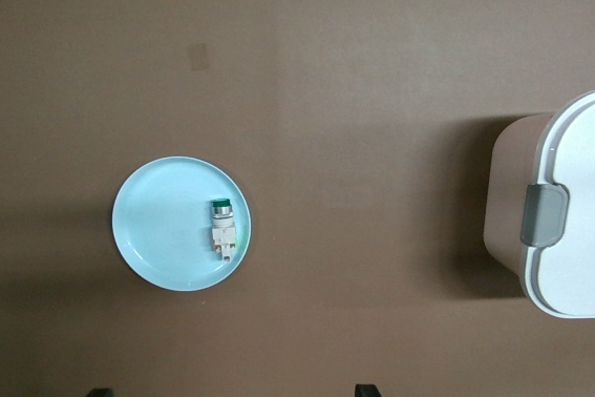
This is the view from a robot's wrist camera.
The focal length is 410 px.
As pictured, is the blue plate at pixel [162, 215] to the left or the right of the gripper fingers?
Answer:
left
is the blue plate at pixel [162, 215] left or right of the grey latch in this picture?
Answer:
left
